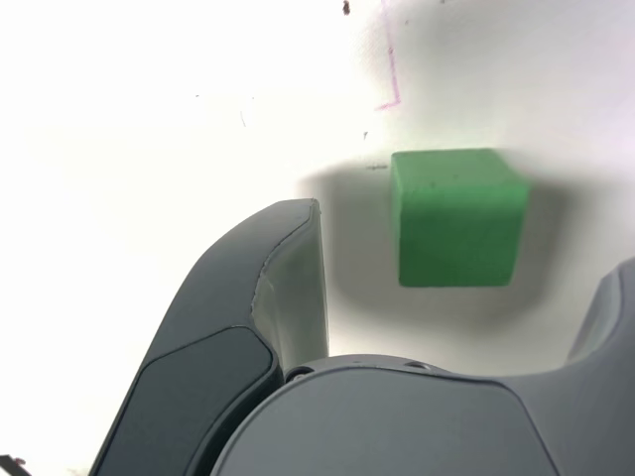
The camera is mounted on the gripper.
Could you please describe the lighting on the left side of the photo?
It is very bright there, with the white surface looking overexposed.
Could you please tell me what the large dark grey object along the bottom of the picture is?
It is the gripper, with its jaws open.
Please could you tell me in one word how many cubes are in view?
One
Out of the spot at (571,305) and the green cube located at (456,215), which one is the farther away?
the spot at (571,305)
